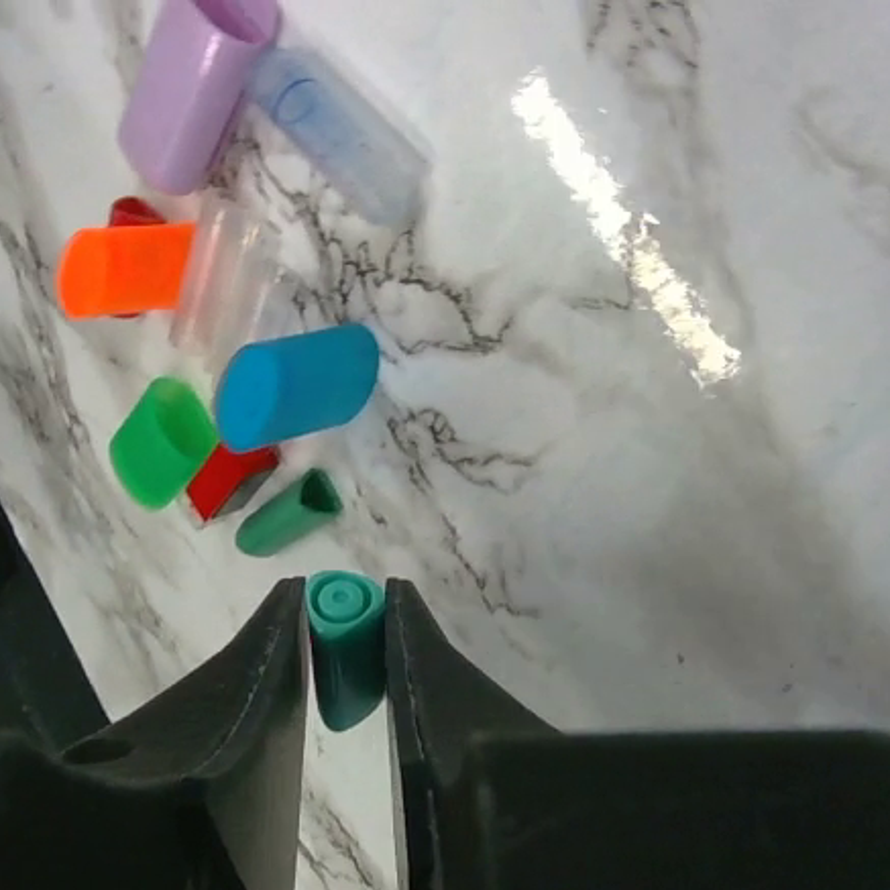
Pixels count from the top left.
What length does the blue cap at pixel x=286, y=387 have? Answer: 3.5 cm
Depth reading at the green cap at pixel x=163, y=442? Answer: 20.7 cm
